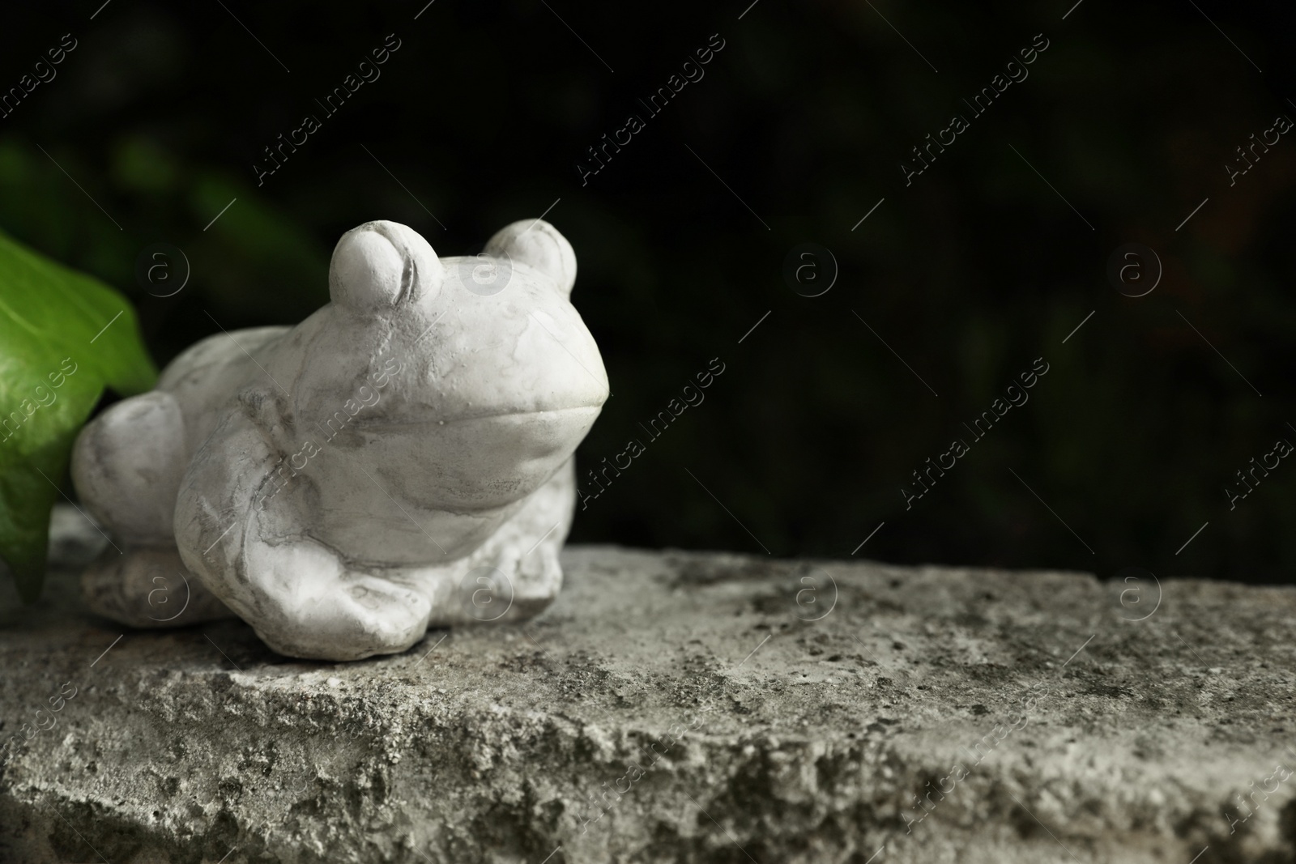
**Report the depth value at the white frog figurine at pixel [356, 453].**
approximately 36.7 cm

